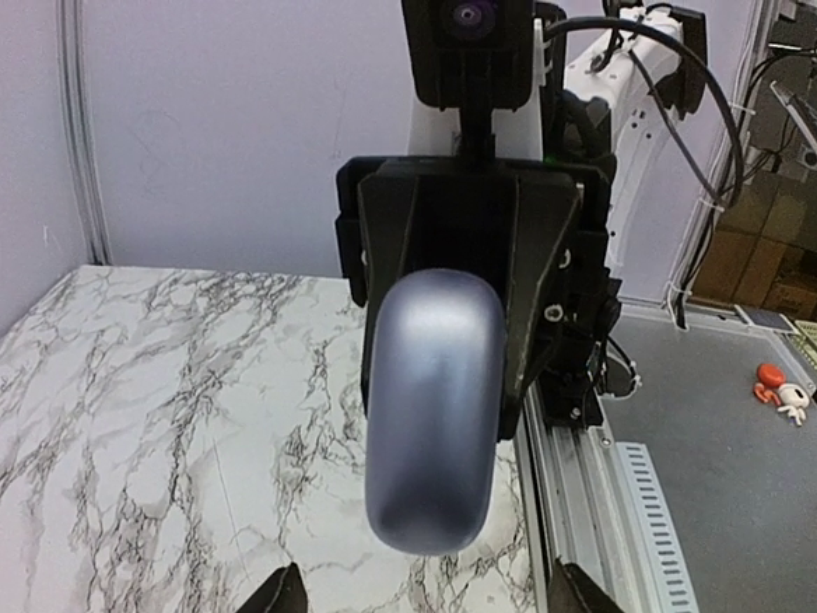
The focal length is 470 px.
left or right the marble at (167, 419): left
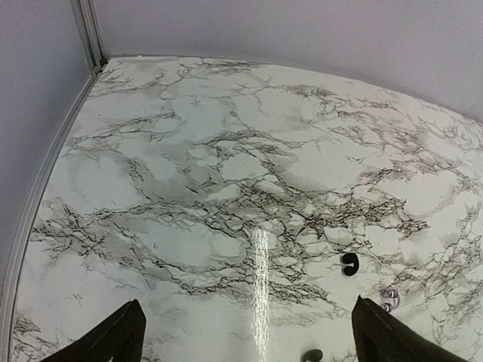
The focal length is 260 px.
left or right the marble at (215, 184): left
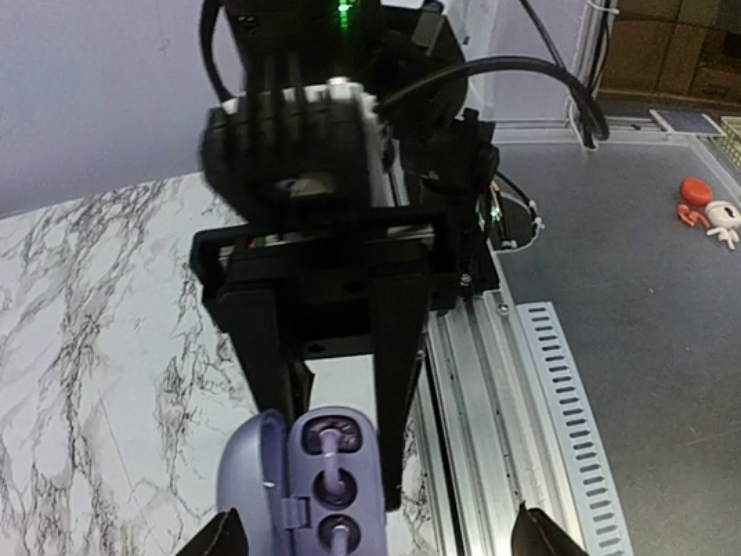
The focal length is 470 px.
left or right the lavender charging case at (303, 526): left
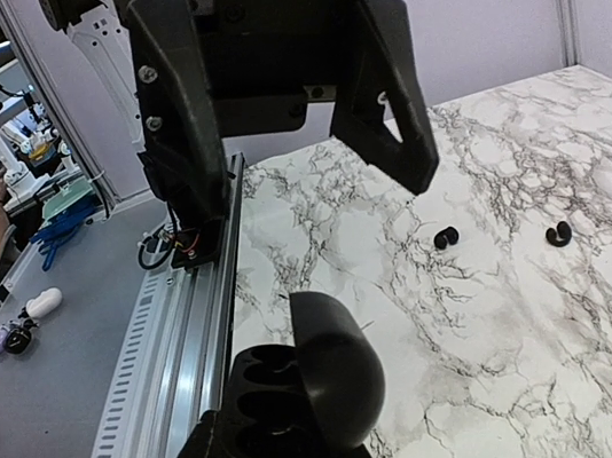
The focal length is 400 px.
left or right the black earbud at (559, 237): right
